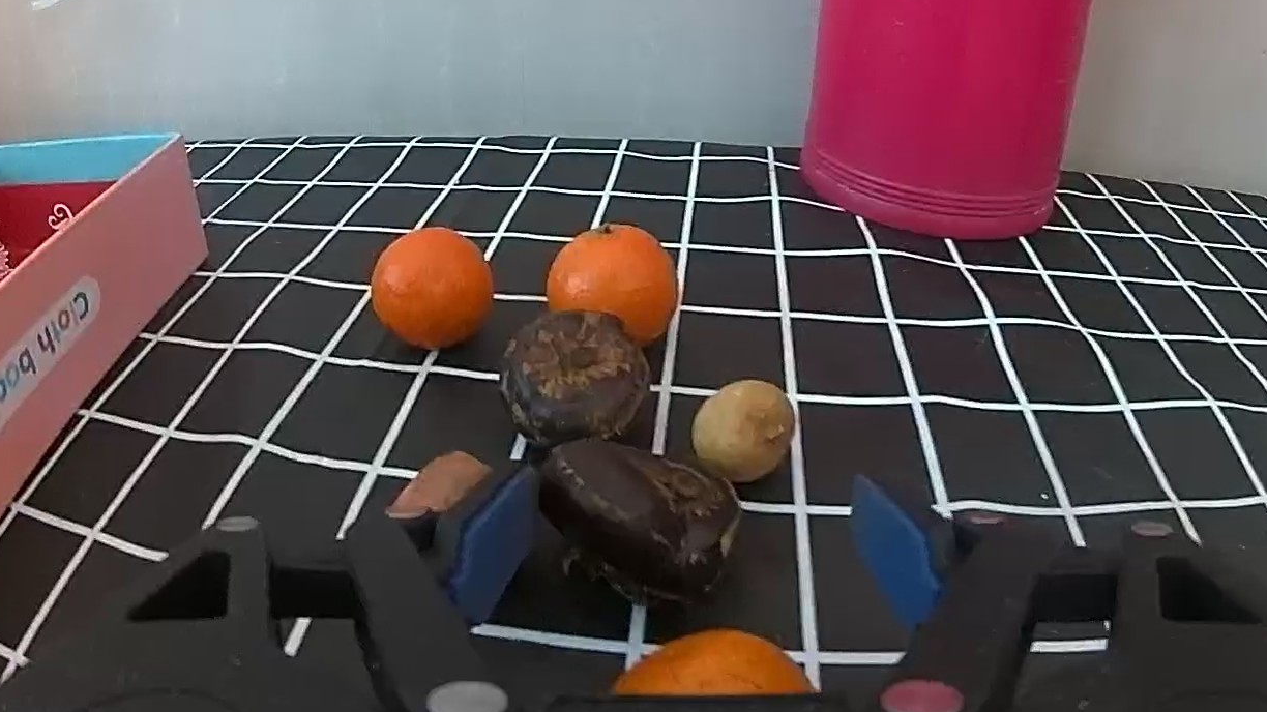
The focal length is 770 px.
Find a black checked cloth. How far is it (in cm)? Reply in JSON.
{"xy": [1182, 425], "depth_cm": 22.2}
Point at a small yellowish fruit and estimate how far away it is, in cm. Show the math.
Position in the image: (742, 431)
Edges: (690, 432), (794, 432)
Span in pixels = 794 - 690 = 104 px
Actual span ≈ 2.6 cm
Depth = focal length × actual span / span in pixels = 770 × 2.6 / 104 = 19.2 cm
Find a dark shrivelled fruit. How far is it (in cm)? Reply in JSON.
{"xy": [641, 518], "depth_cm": 15.1}
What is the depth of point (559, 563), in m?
0.174
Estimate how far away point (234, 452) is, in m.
0.193
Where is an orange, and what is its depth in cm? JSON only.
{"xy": [711, 663], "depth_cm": 11.7}
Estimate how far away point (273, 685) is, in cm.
5.3
